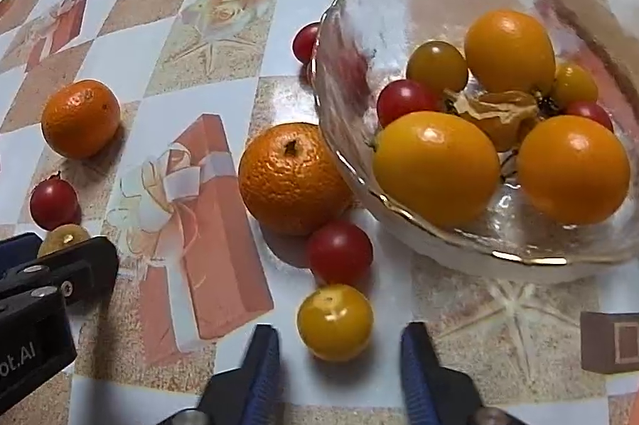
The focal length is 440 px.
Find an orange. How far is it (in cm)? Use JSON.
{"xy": [575, 174], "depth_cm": 10.7}
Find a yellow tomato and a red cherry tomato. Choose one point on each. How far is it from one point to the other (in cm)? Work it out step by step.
Yellow tomato: pixel (334, 318), depth ~ 11.5 cm
Red cherry tomato: pixel (338, 251), depth ~ 12.6 cm
Gap across the image ~ 1.8 cm
Depth gap = 12.6 - 11.5 = 1.1 cm
Total distance = sqrt(gap across the image**2 + depth gap**2) = sqrt(1.8**2 + 1.1**2) = 2.1 cm
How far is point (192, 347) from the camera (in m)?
0.137
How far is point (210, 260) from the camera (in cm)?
15.0
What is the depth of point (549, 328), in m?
0.121
